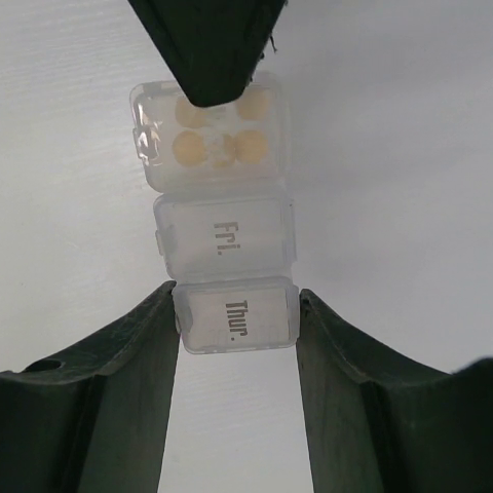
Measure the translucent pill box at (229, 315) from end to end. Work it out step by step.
True span ≈ 3.8 cm
Opposite edges: (177, 320), (298, 310)
Span in the image = √((298 − 177)² + (320 − 310)²) = 121 px
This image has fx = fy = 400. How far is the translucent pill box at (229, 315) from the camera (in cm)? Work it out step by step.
Depth = focal length × true span ÷ span in the image = 400 × 3.8 ÷ 121 = 12.6 cm
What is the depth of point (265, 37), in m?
0.079
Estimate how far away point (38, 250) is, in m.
0.250
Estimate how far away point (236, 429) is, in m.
0.300
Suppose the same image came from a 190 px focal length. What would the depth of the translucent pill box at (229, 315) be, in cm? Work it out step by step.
Depth = focal length × true span ÷ span in the image = 190 × 3.8 ÷ 121 = 6.0 cm
